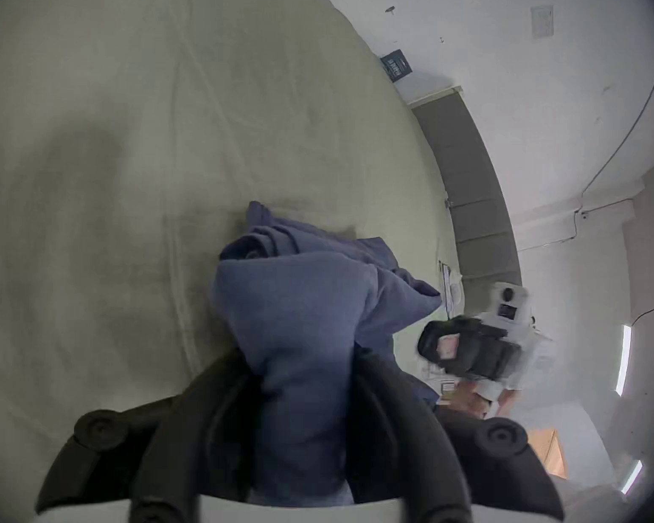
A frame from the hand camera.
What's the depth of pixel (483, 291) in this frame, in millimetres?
About 910 mm
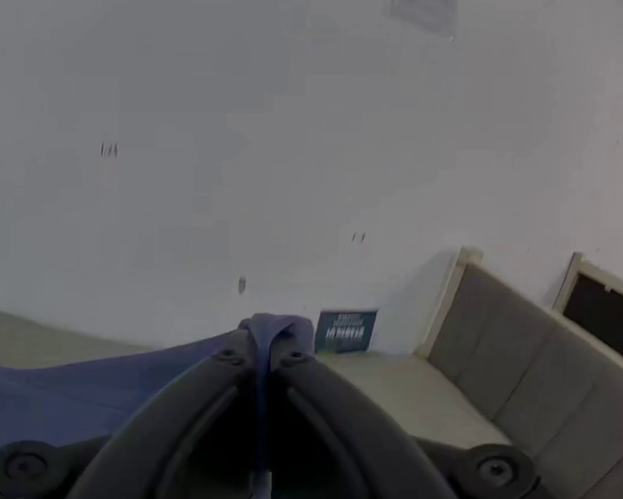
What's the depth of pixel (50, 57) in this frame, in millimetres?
About 455 mm
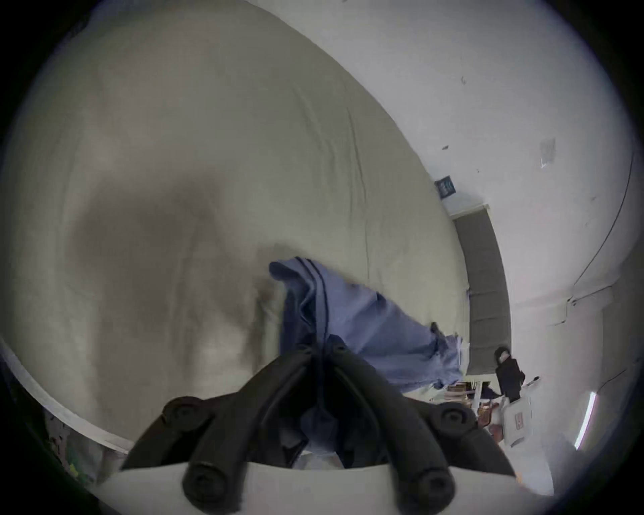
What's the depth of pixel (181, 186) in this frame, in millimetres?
About 118 mm
